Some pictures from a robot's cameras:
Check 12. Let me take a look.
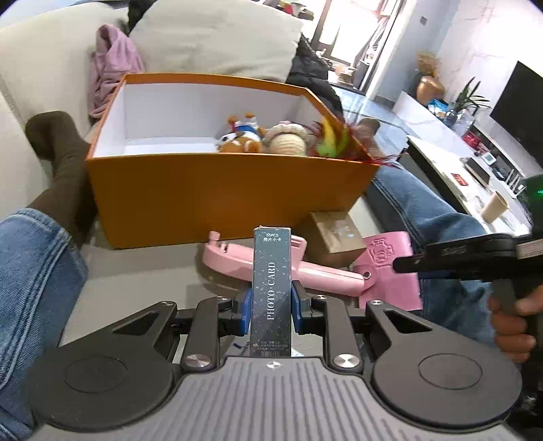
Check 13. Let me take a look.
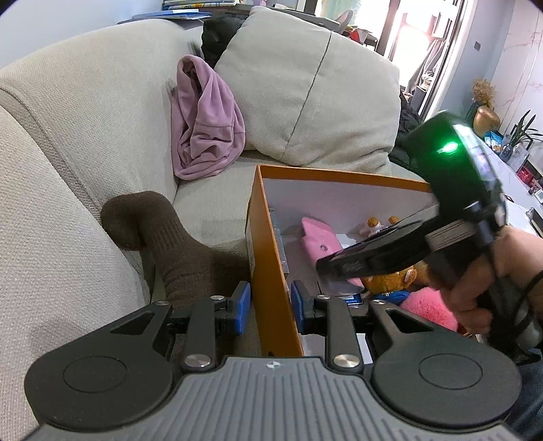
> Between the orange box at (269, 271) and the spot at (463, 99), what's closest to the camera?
The orange box at (269, 271)
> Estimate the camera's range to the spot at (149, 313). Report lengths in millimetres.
81 mm
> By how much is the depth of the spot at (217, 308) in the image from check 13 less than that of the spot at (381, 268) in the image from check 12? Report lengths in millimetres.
147 mm
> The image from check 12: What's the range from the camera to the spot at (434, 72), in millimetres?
1527 mm
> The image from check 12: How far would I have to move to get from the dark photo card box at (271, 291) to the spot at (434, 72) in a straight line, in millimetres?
2391 mm
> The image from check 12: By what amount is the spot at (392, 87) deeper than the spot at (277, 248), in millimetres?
1759 mm
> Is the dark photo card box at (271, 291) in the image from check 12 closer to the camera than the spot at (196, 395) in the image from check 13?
No
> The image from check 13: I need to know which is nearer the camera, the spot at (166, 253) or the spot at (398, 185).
The spot at (166, 253)
